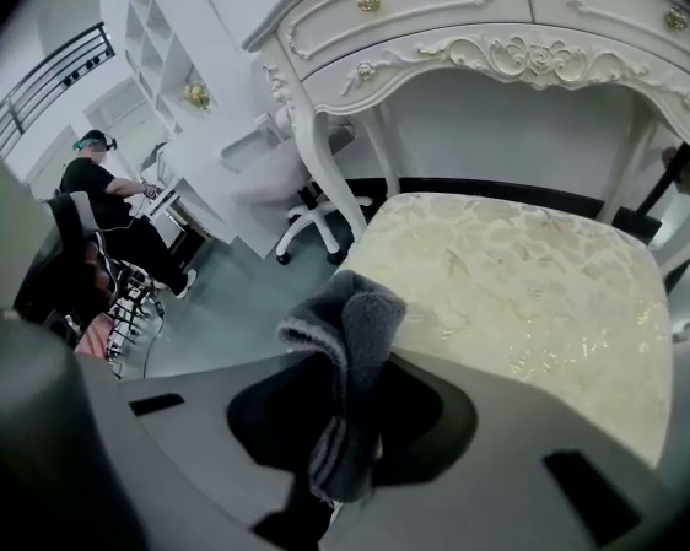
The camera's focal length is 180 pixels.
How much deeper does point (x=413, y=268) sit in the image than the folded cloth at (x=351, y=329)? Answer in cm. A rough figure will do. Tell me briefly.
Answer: 5 centimeters more distance.
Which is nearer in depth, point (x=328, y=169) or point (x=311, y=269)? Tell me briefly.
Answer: point (x=328, y=169)
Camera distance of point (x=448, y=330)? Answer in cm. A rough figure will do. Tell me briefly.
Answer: Close to 11 centimeters.
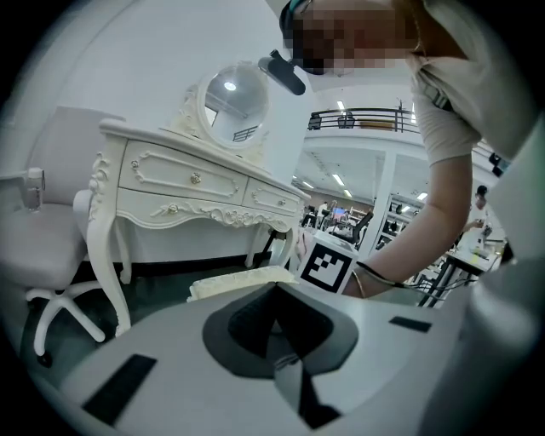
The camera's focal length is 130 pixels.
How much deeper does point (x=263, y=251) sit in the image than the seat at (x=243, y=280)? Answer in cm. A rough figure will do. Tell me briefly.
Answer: 77 centimeters more distance.
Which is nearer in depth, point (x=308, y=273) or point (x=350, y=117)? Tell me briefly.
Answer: point (x=308, y=273)
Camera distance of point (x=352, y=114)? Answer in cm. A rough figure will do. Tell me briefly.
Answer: Close to 255 centimeters.
